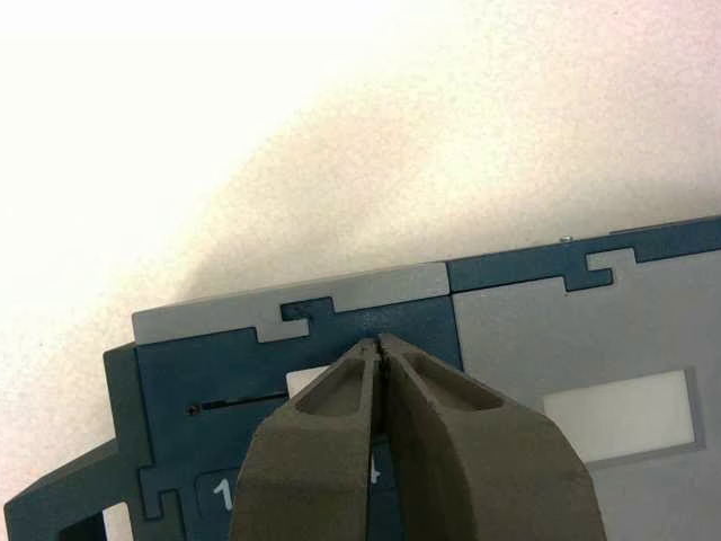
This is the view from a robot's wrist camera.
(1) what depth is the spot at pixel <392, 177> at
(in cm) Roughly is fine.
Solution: 24 cm, roughly.
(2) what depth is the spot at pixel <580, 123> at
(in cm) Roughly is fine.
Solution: 25 cm, roughly.
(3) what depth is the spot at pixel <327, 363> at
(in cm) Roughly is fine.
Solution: 15 cm, roughly.
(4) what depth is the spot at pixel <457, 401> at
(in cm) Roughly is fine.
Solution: 10 cm, roughly.
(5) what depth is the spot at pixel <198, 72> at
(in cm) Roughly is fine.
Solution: 23 cm, roughly.
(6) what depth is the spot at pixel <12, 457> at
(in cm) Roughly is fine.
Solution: 22 cm, roughly.
